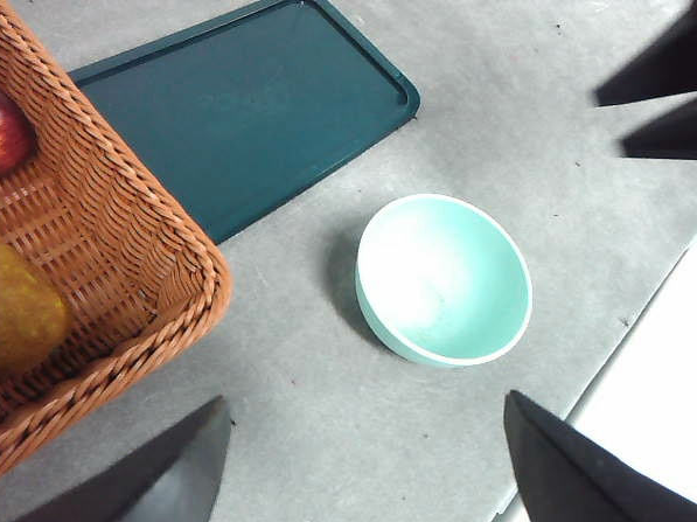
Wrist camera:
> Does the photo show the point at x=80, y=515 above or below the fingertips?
Below.
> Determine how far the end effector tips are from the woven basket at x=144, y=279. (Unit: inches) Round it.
9 in.
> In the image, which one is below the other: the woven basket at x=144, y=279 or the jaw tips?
The jaw tips.
